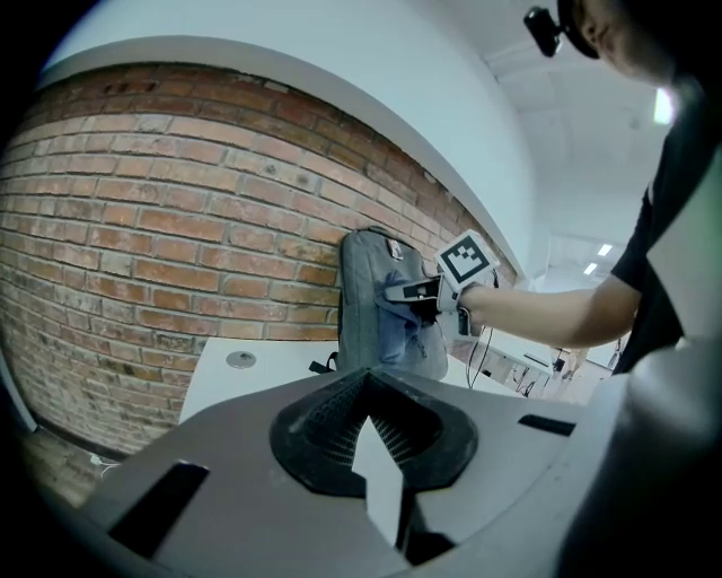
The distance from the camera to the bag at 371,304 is 12.2in.
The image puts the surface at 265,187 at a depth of 13.3in.
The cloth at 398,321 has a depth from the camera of 11.9in.
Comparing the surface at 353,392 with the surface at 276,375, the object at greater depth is the surface at 276,375.
